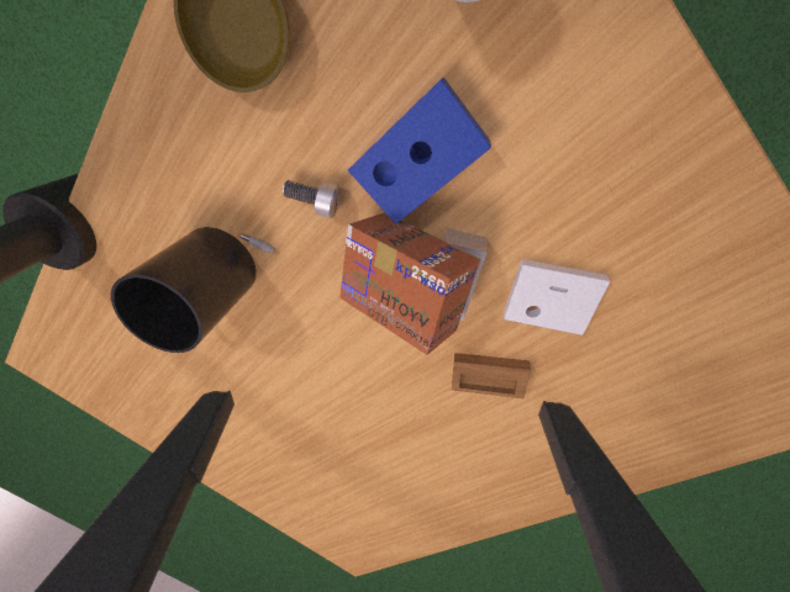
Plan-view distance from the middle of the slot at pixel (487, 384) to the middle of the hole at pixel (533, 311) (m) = 0.104 m
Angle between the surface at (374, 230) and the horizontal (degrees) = 89°
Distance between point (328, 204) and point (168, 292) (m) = 0.205 m
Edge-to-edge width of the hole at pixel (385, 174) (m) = 0.020 m
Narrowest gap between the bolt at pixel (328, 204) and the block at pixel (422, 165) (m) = 0.021 m
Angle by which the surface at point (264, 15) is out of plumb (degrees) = 90°
